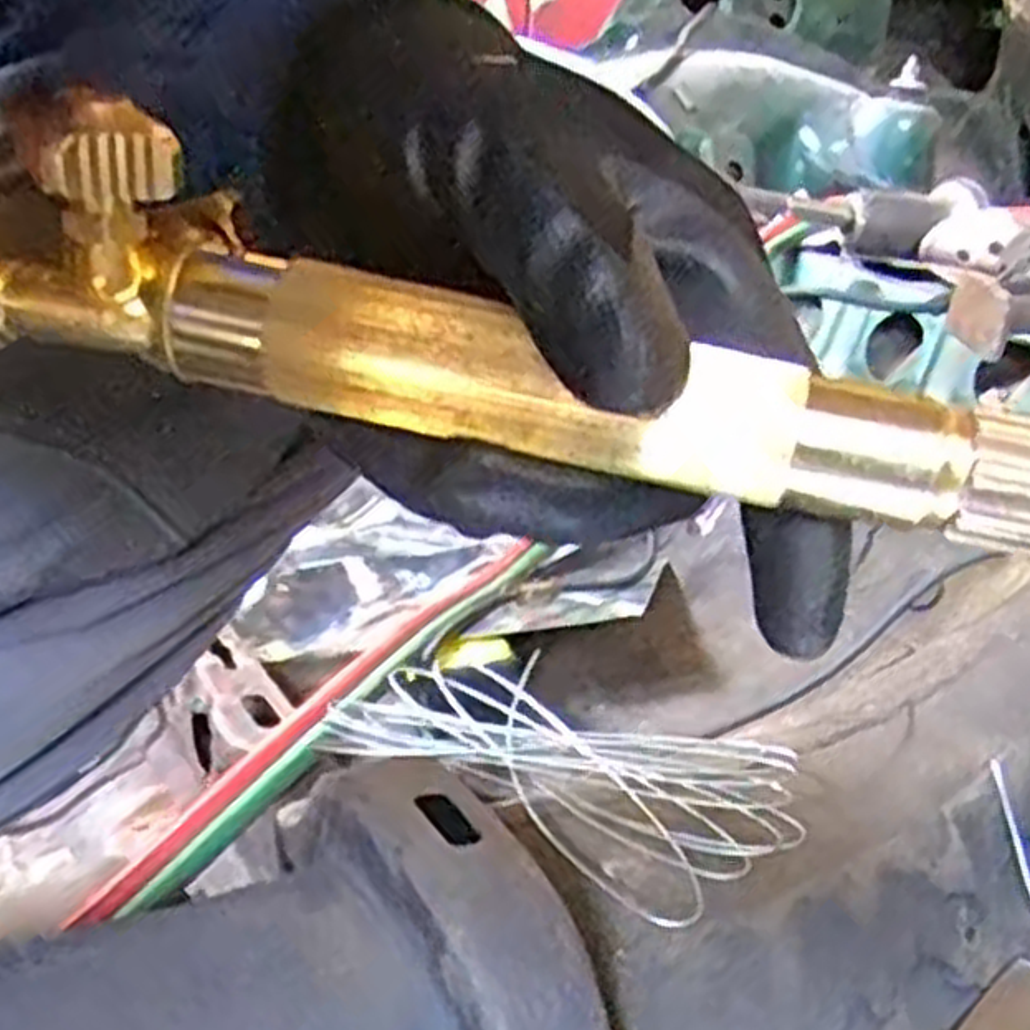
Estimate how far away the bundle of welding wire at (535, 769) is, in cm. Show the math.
Opposite edges: (337, 708), (790, 848)
Physical size ≈ 21.8 cm
Size in pixels = √((790 - 337)² + (848 - 708)²) = 474 px
Focal length ≈ 1140 px
Distance from the camera = focal length × physical size / size in pixels = 1140 × 21.8 / 474 = 52.4 cm
